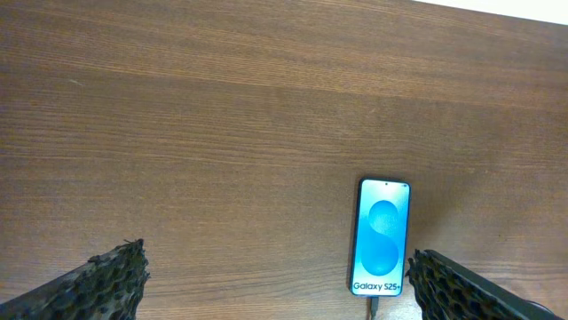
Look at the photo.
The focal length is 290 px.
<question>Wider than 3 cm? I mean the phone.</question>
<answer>Yes</answer>
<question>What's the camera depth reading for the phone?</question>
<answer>39.7 cm</answer>
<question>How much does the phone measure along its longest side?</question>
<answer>15.6 cm</answer>
